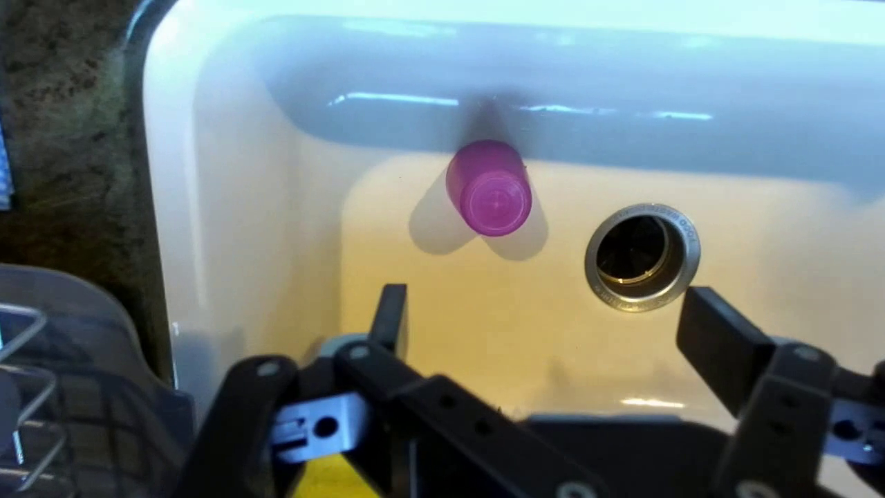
### how wide would u say the drain @ (644, 250) is
11.3 centimeters

### How far back from the lens is the drain @ (644, 250)?
51.6 centimeters

